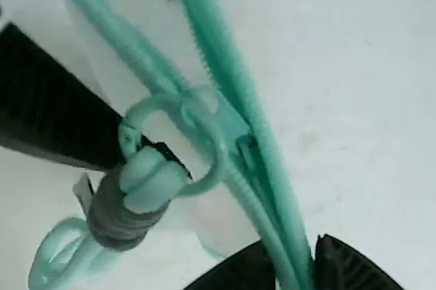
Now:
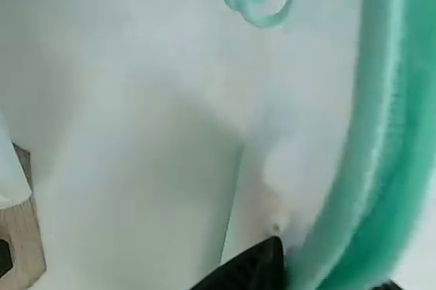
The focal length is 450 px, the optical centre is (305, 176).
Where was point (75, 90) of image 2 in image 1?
out of view
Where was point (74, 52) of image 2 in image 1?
out of view
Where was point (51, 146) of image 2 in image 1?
out of view
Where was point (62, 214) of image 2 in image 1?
out of view
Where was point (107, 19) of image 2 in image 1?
out of view
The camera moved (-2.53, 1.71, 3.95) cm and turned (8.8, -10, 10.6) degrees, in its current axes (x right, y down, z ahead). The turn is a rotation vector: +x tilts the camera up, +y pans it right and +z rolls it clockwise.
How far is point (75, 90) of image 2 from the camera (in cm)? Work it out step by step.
Same point in image 1: out of view, so can't triangulate
Estimated depth ~ 26.3 cm
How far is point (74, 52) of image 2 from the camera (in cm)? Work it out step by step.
Same point in image 1: out of view, so can't triangulate
Estimated depth ~ 27.0 cm
